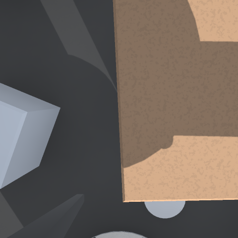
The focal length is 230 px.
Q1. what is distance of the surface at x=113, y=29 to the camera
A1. 0.135 m

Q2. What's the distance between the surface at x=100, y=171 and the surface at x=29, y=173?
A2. 0.045 m

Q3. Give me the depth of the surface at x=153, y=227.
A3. 0.144 m

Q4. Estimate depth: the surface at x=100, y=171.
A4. 0.146 m

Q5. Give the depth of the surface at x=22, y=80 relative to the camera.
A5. 0.148 m

